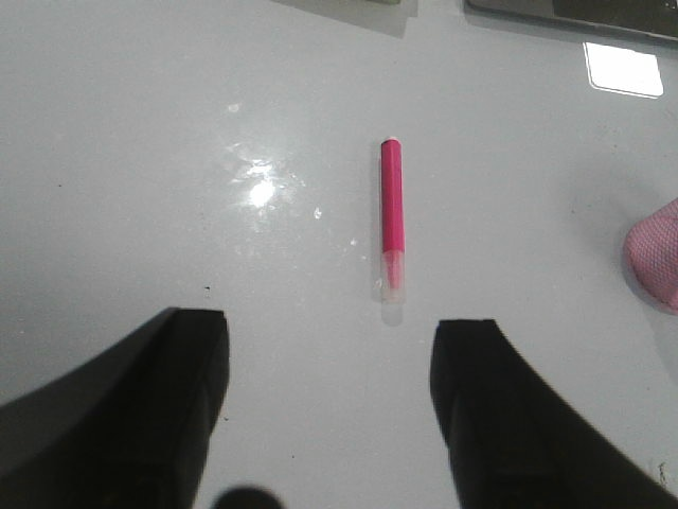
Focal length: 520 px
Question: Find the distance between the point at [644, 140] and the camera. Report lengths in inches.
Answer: 17.8 inches.

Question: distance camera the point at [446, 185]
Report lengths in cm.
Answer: 40.5 centimetres.

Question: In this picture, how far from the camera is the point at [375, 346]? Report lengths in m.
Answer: 0.342 metres.

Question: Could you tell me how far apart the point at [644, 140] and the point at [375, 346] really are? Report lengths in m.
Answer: 0.306 metres.

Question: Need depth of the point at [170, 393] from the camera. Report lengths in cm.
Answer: 8.7 centimetres.

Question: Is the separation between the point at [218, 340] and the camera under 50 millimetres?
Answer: No.

